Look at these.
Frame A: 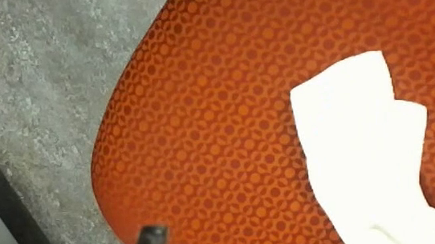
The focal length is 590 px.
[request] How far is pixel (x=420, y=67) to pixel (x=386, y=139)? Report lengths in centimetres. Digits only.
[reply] 8.6
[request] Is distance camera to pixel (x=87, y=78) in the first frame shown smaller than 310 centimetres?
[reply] Yes.
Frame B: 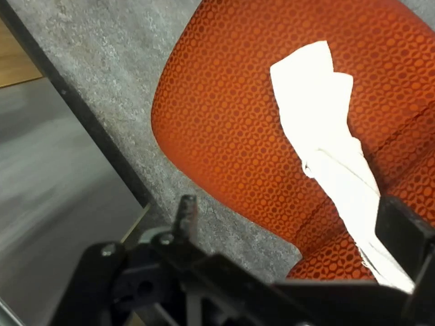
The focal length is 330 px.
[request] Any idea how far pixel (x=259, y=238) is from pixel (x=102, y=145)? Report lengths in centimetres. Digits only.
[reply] 74.5
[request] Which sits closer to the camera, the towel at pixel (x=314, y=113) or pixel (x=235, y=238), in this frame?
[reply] towel at pixel (x=314, y=113)
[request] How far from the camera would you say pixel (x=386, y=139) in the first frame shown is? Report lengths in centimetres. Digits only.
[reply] 65.4
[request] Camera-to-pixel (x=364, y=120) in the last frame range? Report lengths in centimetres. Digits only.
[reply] 61.9
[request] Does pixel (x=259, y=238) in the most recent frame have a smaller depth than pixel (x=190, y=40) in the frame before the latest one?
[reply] No.
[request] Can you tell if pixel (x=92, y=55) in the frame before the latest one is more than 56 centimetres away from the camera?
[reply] Yes.
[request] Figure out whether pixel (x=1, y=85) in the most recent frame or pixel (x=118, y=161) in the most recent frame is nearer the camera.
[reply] pixel (x=1, y=85) in the most recent frame
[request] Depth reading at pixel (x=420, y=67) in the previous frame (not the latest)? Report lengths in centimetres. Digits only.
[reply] 63.1
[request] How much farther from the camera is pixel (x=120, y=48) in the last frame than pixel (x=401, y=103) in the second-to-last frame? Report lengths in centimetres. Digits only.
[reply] 56.0
